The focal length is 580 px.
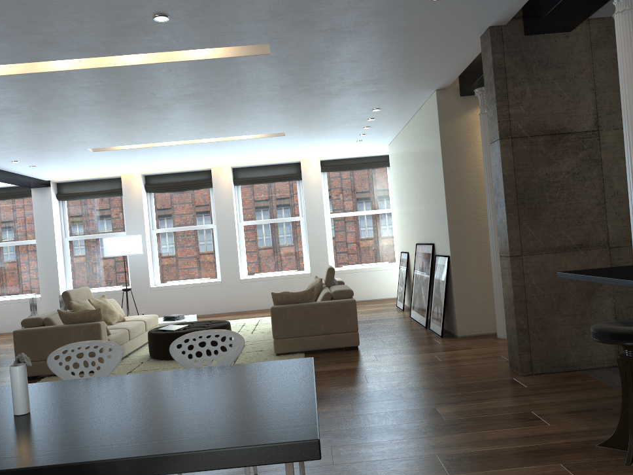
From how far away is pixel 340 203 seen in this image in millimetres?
12343

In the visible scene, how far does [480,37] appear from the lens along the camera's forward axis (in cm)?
519

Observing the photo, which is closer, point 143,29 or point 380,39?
point 143,29

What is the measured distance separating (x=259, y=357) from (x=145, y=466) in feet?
16.9

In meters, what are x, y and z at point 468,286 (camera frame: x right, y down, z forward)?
(1.84, 0.60, 6.99)

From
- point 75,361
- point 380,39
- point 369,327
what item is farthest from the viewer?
point 369,327

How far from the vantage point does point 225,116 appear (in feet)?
24.5

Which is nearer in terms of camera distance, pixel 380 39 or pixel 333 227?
pixel 380 39

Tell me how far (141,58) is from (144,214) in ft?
23.5

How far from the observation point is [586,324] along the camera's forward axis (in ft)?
16.2

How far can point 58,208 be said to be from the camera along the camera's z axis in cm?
1213

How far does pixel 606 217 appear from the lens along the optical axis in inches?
195

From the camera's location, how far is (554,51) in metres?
4.96

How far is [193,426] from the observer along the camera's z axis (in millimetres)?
1875

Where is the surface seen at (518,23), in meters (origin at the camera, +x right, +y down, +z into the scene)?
(1.72, -1.83, 4.96)

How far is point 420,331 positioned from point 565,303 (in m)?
2.88

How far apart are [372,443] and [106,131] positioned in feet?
19.0

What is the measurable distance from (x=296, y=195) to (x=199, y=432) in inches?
418

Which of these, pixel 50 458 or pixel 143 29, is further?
pixel 143 29

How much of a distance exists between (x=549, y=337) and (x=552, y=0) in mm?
2708

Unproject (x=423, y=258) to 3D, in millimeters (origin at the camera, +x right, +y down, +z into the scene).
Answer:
(1542, 307, 8353)

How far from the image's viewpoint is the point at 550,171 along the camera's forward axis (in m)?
4.95

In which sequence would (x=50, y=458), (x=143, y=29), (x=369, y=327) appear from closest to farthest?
(x=50, y=458) < (x=143, y=29) < (x=369, y=327)
